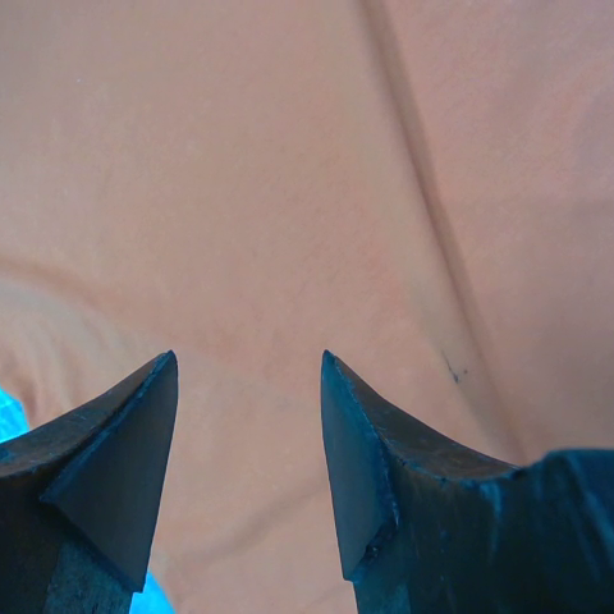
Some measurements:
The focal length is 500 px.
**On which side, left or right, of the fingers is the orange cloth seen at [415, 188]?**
right

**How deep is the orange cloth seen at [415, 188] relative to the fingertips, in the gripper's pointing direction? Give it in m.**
0.099

